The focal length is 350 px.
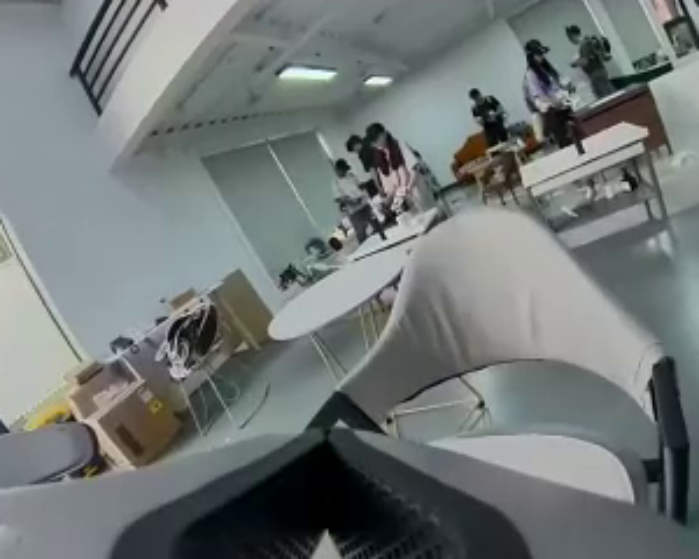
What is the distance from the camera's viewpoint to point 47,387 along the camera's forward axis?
8.257 ft

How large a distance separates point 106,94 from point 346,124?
13.570 feet

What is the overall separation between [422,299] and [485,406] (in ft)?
2.63

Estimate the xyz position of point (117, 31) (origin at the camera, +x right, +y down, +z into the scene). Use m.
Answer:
(-2.171, -2.301, 2.470)

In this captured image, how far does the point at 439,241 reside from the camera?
0.61m

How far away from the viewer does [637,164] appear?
168.6cm

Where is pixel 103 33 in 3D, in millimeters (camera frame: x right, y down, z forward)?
(-2386, -2360, 2518)

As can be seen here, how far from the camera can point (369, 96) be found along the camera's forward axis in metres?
5.74

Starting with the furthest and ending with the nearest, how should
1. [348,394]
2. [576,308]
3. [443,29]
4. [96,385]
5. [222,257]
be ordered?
[443,29] > [222,257] > [96,385] > [348,394] > [576,308]

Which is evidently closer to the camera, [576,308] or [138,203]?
[576,308]

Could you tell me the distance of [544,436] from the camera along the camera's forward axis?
495 mm

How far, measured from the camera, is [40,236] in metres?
2.51

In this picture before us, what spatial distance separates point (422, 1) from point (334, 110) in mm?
2647

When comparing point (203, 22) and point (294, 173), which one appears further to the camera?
point (294, 173)

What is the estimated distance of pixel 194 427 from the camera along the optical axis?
2304mm

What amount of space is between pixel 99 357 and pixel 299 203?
143.97 inches

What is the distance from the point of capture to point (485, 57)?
15.645ft

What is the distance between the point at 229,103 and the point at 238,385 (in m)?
3.42

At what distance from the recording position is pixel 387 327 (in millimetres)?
645

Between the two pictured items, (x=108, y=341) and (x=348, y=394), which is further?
(x=108, y=341)

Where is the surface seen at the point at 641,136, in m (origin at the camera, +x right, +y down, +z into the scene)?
(1.467, -0.692, 1.386)

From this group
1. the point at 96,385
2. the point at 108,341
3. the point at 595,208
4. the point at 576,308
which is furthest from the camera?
the point at 108,341

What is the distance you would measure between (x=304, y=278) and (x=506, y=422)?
399.0 cm
